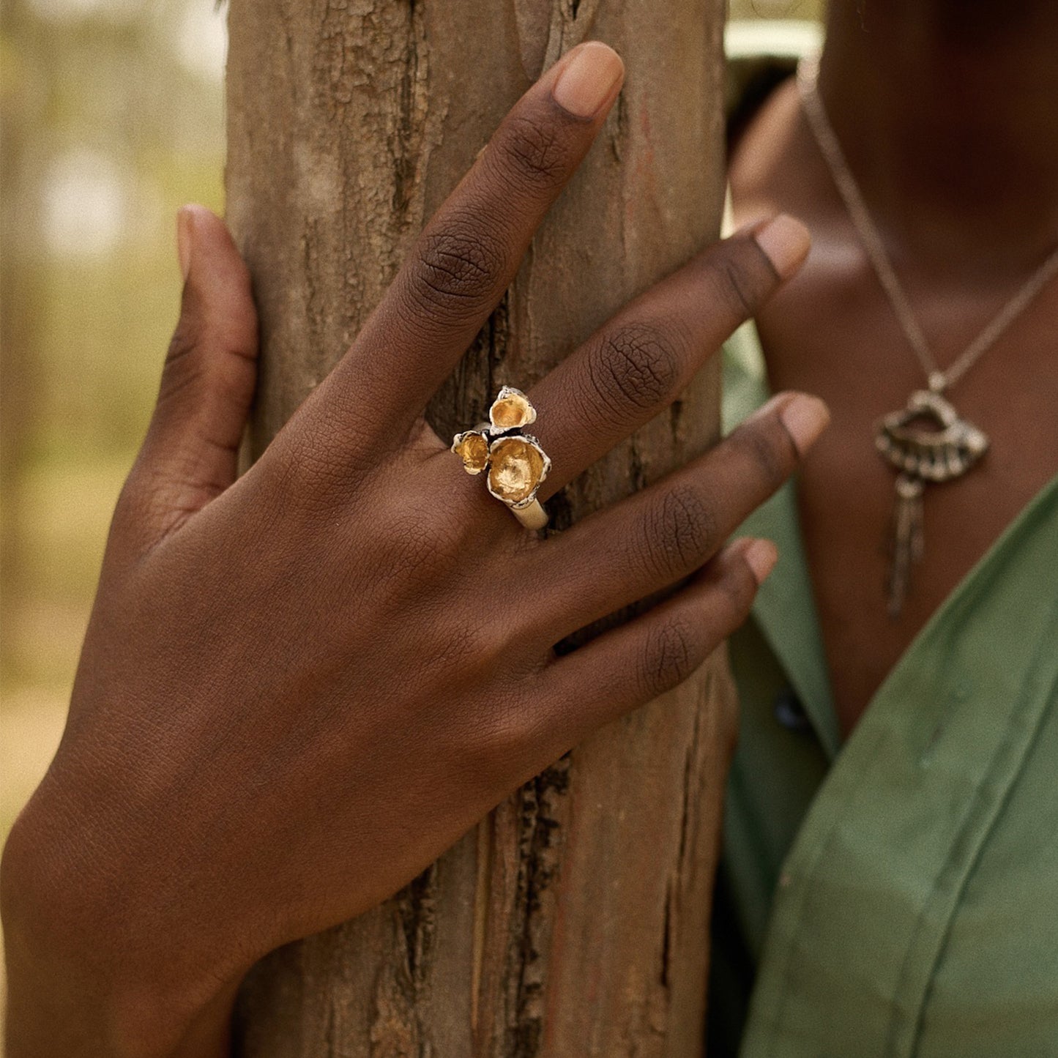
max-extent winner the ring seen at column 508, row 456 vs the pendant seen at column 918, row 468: The pendant.
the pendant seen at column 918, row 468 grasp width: 0.9 in.
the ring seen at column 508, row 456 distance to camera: 11.8 in.
